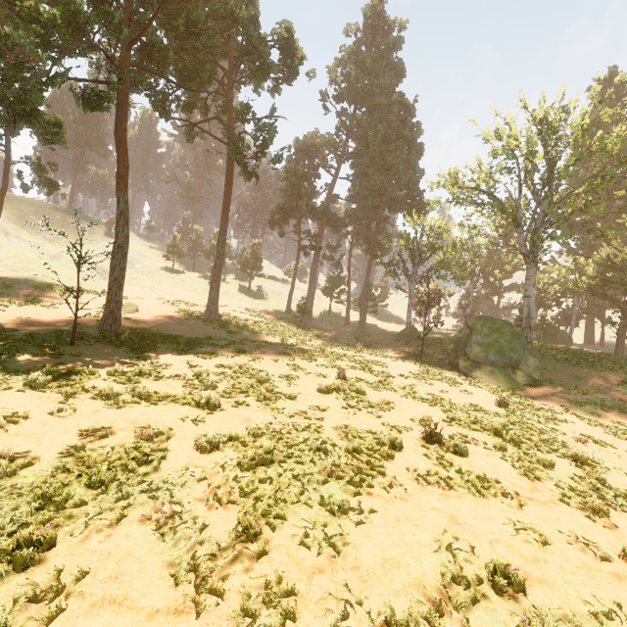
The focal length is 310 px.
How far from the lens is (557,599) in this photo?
5031mm

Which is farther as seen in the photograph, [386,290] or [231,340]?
[386,290]

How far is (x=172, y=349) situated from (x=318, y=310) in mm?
36954

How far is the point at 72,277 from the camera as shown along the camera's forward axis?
114 feet

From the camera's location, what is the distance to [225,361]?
16.2m

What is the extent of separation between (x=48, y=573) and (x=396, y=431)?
907 cm

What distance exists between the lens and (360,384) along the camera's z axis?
15844mm

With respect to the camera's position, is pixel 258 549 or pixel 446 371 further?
pixel 446 371

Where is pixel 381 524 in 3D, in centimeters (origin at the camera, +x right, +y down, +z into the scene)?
(132, 409, 607)

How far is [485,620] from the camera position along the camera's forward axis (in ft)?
14.6

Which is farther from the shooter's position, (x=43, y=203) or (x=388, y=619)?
(x=43, y=203)

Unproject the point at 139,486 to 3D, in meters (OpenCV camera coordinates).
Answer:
(-3.35, 3.33, 6.03)

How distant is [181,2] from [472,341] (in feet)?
111

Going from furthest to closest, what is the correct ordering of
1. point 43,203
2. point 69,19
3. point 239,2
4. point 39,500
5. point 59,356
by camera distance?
point 43,203 → point 239,2 → point 69,19 → point 59,356 → point 39,500

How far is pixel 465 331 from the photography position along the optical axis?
1085 inches

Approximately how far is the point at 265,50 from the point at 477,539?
29.0 meters

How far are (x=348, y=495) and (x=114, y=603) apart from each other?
435cm

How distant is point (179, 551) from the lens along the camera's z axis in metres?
4.82

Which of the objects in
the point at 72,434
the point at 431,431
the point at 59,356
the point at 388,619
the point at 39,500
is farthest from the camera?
the point at 59,356

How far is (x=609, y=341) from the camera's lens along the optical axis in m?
51.7

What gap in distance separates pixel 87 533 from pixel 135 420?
4045mm

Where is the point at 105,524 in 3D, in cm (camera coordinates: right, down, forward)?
(-338, 343, 509)

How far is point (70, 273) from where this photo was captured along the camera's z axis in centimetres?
3594
